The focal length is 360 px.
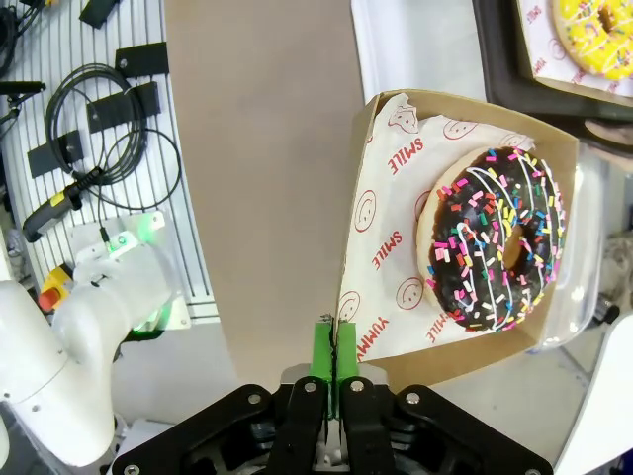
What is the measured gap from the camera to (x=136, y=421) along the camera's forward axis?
1757 millimetres

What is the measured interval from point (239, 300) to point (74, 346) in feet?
0.815

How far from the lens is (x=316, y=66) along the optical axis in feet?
1.337

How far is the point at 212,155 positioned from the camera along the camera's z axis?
0.441m

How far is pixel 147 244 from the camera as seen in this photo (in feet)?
2.019

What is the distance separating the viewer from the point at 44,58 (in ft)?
1.646

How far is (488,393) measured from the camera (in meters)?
1.443

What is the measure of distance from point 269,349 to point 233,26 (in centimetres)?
46.1

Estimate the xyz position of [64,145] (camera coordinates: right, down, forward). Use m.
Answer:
(-0.497, -0.193, 0.551)

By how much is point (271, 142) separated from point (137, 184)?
317 mm

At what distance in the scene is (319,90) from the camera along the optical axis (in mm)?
417

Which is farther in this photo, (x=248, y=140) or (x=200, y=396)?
(x=200, y=396)

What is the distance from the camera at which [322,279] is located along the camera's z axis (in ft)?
1.616

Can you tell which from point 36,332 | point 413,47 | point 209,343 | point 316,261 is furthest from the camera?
point 209,343

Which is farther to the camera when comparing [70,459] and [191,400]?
[191,400]

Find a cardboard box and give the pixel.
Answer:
[396, 246]

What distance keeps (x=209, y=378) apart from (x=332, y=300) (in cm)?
141.3

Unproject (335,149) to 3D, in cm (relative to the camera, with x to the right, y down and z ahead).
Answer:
(1.8, -12.0, 44.0)
